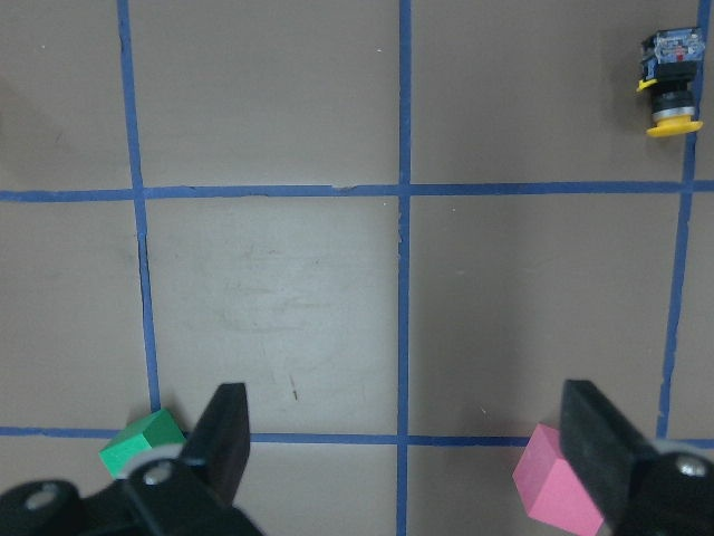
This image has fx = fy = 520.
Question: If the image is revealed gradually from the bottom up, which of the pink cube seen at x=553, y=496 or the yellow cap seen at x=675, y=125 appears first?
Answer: The pink cube.

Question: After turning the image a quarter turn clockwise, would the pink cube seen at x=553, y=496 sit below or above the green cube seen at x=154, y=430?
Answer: Below.

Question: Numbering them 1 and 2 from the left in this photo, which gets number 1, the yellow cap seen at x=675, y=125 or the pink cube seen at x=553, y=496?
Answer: The pink cube.

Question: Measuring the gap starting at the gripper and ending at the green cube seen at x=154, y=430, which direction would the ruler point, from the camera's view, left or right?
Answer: Left.

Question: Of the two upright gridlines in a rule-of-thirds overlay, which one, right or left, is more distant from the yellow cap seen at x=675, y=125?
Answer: Left.

